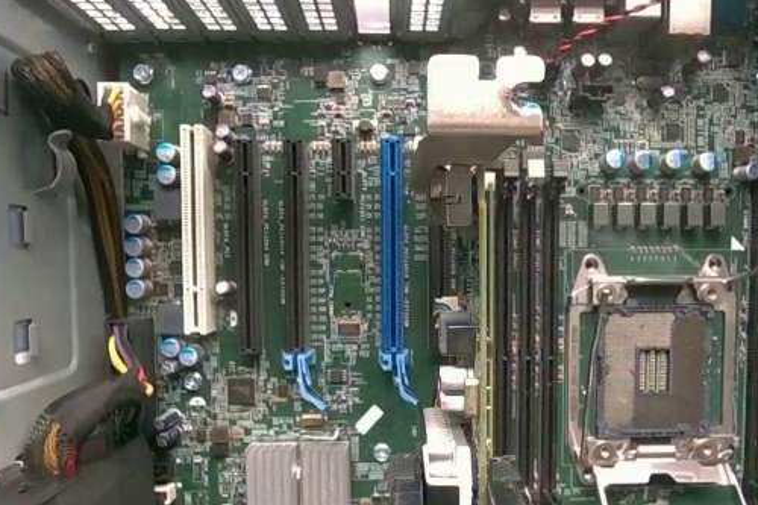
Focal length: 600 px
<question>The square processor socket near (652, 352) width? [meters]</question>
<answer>0.049</answer>
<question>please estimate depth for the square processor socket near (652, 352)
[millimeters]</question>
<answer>265</answer>
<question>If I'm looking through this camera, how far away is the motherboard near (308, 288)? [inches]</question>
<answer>10.1</answer>
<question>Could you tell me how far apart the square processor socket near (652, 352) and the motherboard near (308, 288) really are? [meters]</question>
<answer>0.154</answer>
